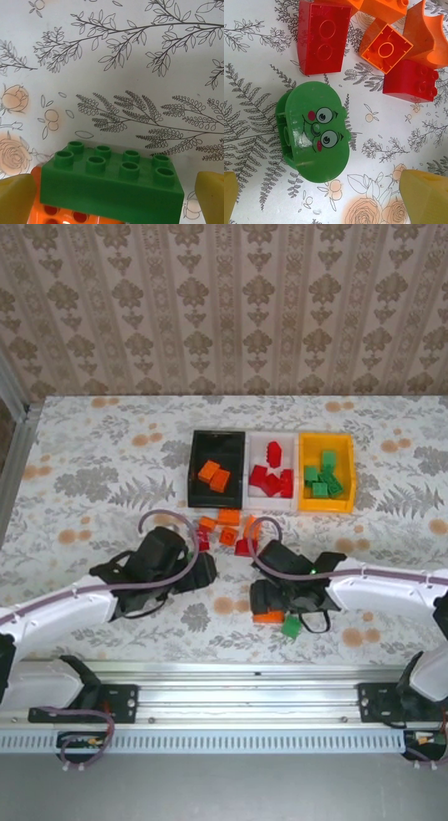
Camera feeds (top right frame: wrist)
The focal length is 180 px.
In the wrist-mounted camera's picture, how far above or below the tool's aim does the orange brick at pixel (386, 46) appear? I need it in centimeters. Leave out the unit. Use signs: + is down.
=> -5.5
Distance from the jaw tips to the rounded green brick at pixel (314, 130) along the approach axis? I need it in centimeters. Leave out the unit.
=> 2.5
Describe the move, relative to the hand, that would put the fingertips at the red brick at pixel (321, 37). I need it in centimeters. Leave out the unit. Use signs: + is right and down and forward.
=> 0.2, -6.3, 6.8
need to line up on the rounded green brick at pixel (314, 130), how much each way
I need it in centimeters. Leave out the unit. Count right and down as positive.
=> -0.3, -1.3
